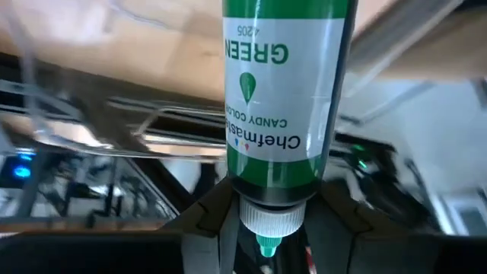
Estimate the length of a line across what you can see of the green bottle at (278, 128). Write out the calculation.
True size ~ 3.4 cm
Edges: (226, 128), (332, 128)
Size in pixels = 332 - 226 = 106 px
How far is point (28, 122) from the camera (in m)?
0.275
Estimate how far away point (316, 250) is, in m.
0.083
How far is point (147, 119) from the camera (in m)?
0.286
